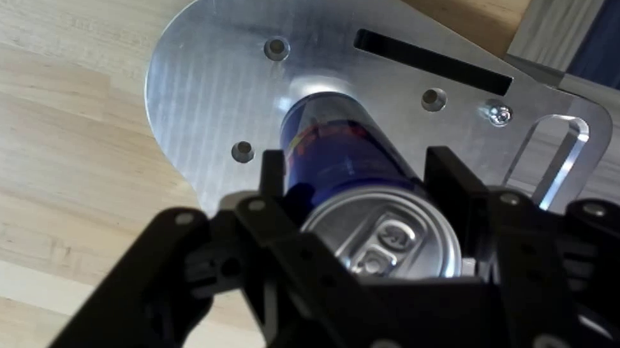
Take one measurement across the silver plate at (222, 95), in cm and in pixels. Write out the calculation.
True size ≈ 23.8 cm
Edges: (146, 82), (532, 78)
Apparent size = √((532 − 146)² + (82 − 78)²) = 386 px
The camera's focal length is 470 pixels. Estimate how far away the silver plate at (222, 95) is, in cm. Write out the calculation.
Depth = focal length × true size ÷ apparent size = 470 × 23.8 ÷ 386 = 29.0 cm
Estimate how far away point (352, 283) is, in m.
0.089
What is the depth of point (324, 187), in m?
0.138
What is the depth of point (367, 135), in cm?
17.1
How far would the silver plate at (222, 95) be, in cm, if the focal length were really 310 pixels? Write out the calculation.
Depth = focal length × true size ÷ apparent size = 310 × 23.8 ÷ 386 = 19.1 cm
